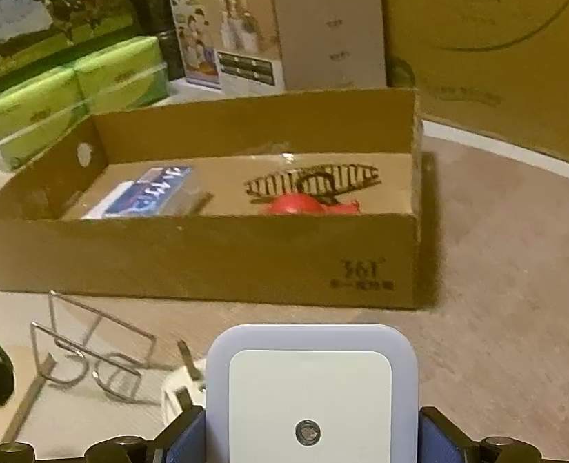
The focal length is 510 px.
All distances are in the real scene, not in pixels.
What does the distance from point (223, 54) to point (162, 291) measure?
12.16 inches

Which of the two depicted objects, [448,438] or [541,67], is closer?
[448,438]

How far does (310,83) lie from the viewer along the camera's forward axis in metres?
0.486

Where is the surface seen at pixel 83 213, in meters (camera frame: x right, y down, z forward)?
(-0.190, -0.020, 0.464)

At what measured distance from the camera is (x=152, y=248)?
1.024 ft

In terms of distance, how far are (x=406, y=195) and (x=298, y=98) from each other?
13.6 cm

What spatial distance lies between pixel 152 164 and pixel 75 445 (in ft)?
1.102

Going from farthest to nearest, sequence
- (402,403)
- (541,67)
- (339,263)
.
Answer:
(541,67)
(339,263)
(402,403)

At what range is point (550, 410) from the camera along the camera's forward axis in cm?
22.1

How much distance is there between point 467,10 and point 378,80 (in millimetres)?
132

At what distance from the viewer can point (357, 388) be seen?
125mm

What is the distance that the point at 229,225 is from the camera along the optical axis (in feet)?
0.949

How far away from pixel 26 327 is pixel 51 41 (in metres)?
0.473

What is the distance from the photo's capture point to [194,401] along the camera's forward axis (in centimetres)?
24.0

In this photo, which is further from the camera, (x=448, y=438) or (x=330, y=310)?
(x=330, y=310)

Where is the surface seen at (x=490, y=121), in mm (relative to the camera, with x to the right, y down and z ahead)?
(201, -112, 474)

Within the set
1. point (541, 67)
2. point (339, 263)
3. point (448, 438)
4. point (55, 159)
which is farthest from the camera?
point (55, 159)

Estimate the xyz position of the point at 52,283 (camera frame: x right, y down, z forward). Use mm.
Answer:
(-173, 35, 356)

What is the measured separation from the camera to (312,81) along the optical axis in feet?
1.597

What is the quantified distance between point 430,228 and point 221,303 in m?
0.159

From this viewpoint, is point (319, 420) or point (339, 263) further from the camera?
point (339, 263)

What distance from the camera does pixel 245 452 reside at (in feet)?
0.409

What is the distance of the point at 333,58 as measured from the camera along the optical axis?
489 mm
